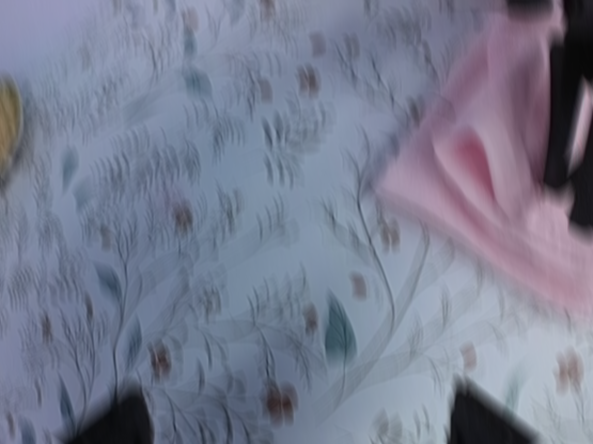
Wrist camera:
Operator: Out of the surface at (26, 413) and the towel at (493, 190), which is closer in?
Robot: The towel at (493, 190)
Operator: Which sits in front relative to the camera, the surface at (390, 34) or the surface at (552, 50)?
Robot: The surface at (552, 50)
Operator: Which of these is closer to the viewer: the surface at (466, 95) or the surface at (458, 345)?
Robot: The surface at (458, 345)
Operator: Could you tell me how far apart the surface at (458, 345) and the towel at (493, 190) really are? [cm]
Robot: 8.2 centimetres
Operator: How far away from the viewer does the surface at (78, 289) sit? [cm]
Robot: 22.4 centimetres
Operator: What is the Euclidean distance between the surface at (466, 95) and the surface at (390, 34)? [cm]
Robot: 8.6 centimetres
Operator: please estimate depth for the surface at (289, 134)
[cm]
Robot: 23.2 centimetres
